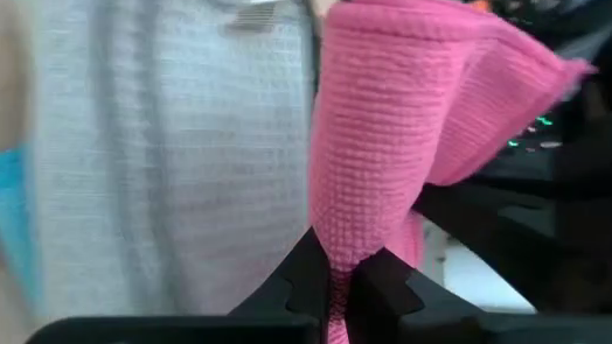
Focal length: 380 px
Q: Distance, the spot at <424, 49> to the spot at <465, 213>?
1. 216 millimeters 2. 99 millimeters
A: 2
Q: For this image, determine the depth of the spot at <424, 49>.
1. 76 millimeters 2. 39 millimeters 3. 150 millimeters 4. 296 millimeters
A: 1
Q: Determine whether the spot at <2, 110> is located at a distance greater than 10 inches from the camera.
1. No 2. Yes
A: 1
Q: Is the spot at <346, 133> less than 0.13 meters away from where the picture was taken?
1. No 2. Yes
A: 2
